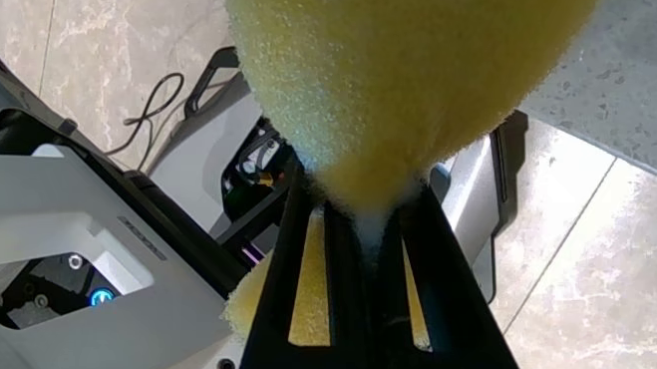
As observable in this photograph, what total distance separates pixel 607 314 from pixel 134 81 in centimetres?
114.7

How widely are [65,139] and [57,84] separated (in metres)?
1.296

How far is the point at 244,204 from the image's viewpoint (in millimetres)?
1229

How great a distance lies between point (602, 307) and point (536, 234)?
0.590 feet

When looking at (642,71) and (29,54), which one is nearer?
(642,71)

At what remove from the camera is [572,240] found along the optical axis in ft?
3.996

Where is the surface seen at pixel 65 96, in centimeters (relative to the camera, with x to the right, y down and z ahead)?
(-68.2, -22.9, 163.0)

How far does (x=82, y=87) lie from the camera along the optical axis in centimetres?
160.3

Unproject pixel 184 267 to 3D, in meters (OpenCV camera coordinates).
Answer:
(-0.099, 0.057, 0.440)

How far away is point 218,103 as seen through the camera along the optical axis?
1176 mm

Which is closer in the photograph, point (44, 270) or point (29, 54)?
point (44, 270)

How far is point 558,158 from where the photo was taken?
3.899 feet

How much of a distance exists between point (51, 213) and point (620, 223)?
1061 mm

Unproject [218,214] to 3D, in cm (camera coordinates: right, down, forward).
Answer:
(-21.5, 5.8, 125.2)

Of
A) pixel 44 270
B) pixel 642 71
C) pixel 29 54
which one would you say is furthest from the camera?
pixel 29 54

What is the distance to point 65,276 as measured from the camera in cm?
46.0

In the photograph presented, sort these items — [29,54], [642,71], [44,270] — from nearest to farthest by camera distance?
1. [642,71]
2. [44,270]
3. [29,54]

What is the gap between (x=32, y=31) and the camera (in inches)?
64.07

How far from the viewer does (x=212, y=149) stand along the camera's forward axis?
3.970 feet

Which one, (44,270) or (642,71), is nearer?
(642,71)

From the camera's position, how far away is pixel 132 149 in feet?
5.177

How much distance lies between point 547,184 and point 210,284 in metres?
0.896

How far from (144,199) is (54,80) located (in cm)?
131.7
